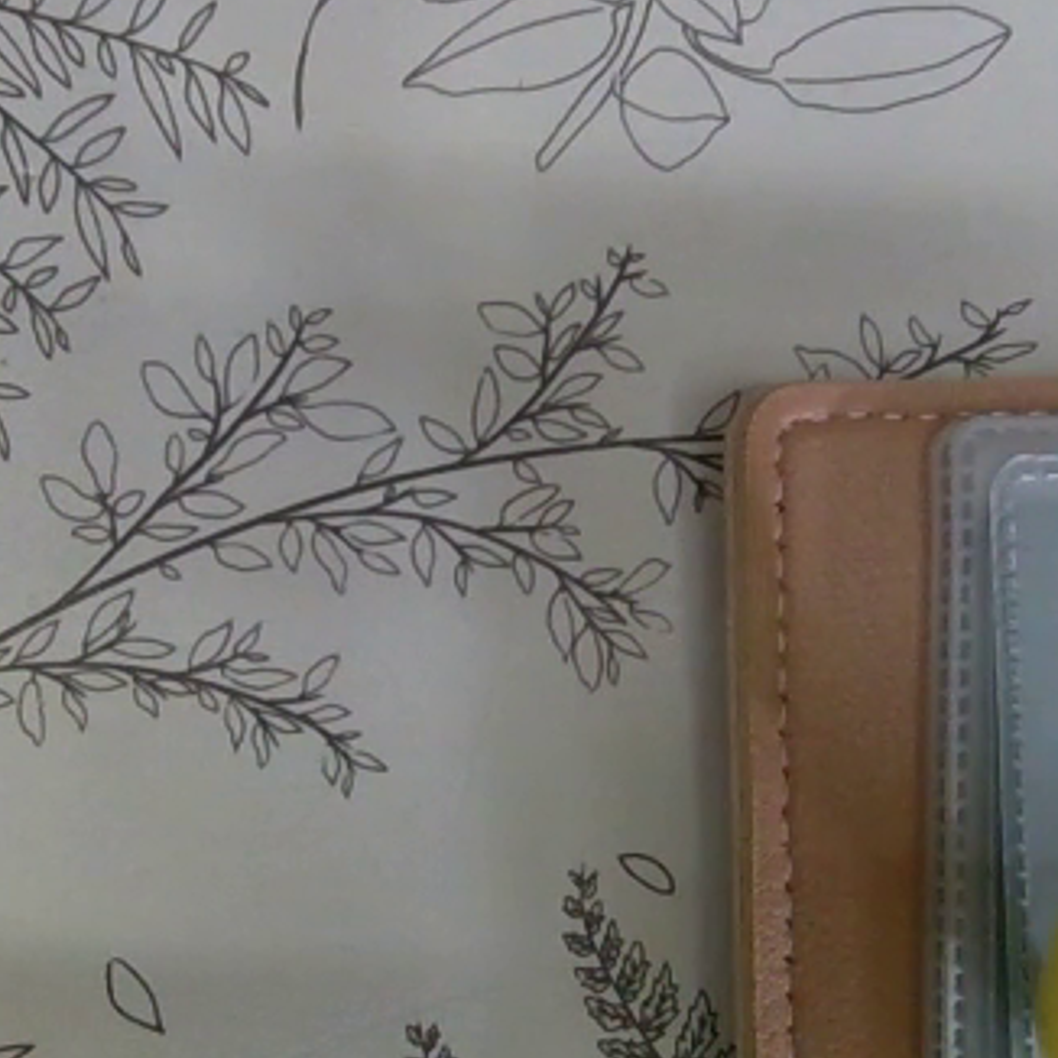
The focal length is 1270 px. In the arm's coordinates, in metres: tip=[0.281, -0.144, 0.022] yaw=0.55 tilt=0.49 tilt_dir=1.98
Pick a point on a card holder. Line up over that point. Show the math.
Card holder: at (835, 803)
Where the gripper would land: (399, 941)
Error right in the picture ≈ 0.034 m
Error up in the picture ≈ 0.012 m
Picture right, in the arm's axes = (cos(yaw), sin(yaw)) = (cos(0.55), sin(0.55)) = (0.853, 0.523)
Picture up, in the arm's axes = (-sin(yaw), cos(yaw)) = (-0.523, 0.853)
Move = error right × picture right + error up × picture up = 0.034 × (0.853, 0.523) + 0.012 × (-0.523, 0.853) = (0.023, 0.028) m
New position = tip + move = (0.281, -0.144) + (0.023, 0.028) = (0.304, -0.116) m
Distance to move = √(0.023² + 0.028²) = 0.036 m
Lined up before the move (within 0.02 m)? 0.036 ≥ 0.02, so no
